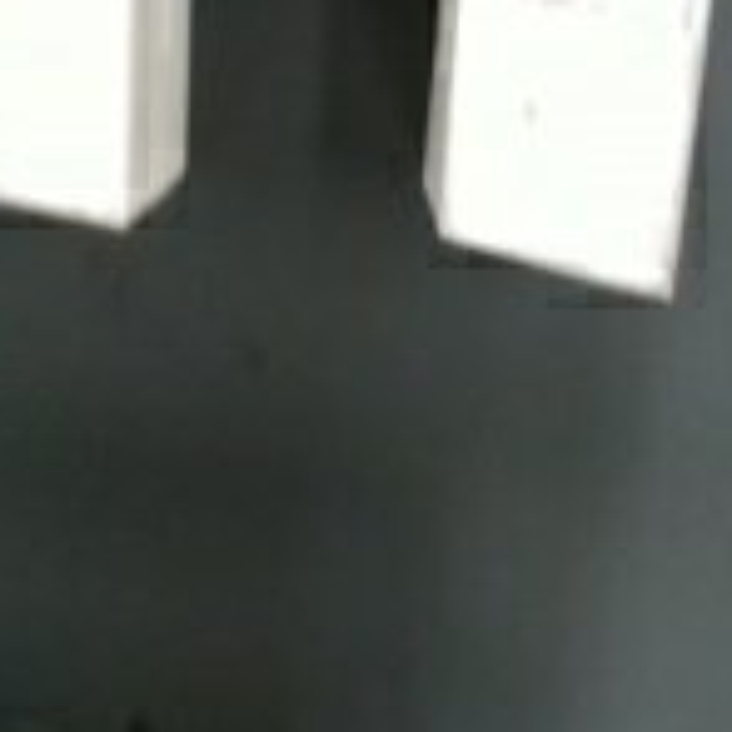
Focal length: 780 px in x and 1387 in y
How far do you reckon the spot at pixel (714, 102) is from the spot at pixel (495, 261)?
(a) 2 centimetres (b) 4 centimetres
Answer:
b
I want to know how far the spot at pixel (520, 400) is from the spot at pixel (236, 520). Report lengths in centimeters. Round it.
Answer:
5 centimetres.
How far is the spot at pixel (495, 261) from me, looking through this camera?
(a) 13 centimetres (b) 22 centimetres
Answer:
a
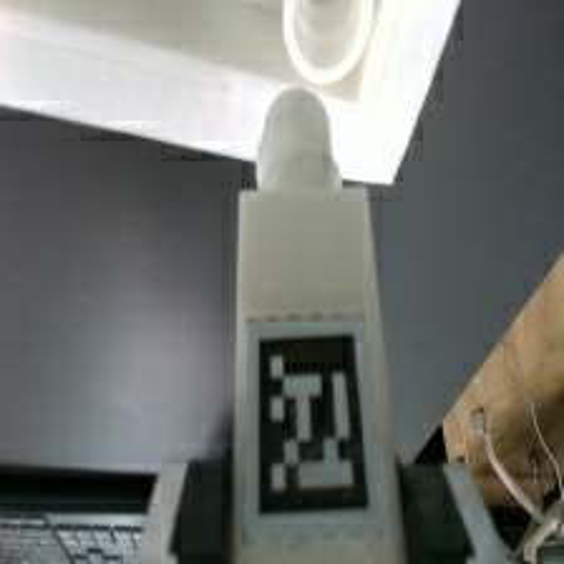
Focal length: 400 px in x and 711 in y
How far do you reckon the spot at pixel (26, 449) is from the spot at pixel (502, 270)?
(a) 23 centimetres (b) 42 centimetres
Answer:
b
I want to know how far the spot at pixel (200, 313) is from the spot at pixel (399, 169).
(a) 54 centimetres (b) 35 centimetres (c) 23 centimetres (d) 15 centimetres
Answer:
d
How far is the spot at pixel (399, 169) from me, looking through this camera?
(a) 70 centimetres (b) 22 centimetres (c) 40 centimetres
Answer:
b
